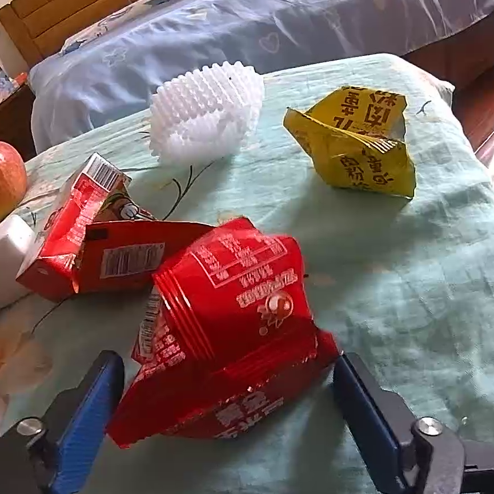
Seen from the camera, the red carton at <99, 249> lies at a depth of 0.13 m.
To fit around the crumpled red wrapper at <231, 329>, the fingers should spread 0.07 m.
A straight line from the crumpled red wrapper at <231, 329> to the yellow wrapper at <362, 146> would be 0.09 m long.
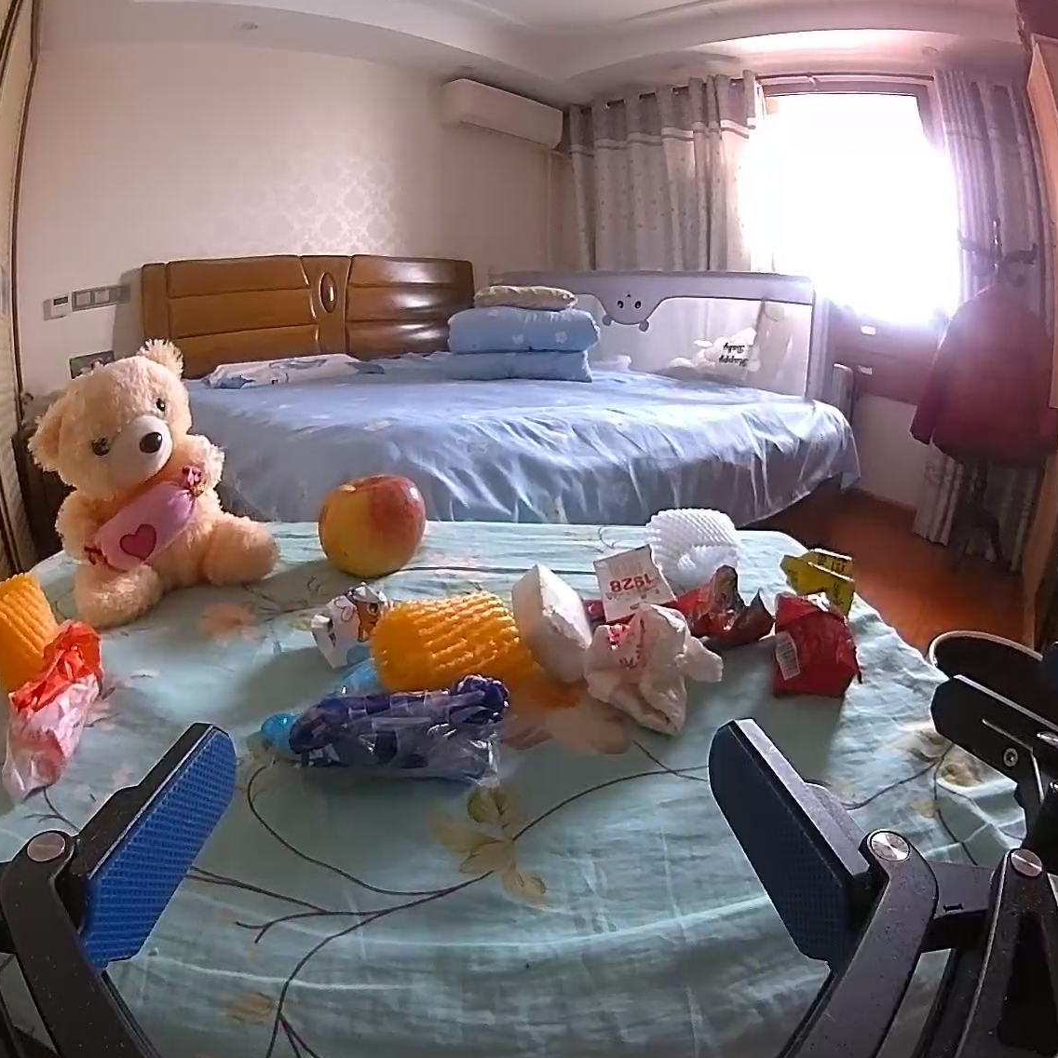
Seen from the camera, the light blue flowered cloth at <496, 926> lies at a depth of 0.19 m.
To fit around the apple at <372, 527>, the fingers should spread 0.09 m.
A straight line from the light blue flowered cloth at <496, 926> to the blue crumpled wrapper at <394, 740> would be 0.09 m long.
